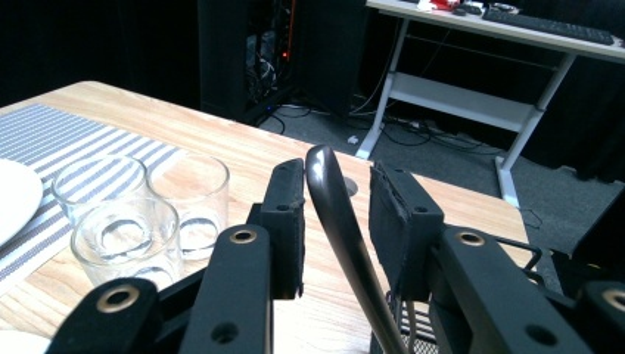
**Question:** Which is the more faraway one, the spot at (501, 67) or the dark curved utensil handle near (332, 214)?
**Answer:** the spot at (501, 67)

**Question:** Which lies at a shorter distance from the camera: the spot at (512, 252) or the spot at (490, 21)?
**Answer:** the spot at (512, 252)

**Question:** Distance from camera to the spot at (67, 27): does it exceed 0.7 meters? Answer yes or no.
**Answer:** yes

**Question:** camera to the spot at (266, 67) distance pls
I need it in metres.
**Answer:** 1.798 meters

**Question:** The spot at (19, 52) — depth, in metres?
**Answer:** 1.112 meters

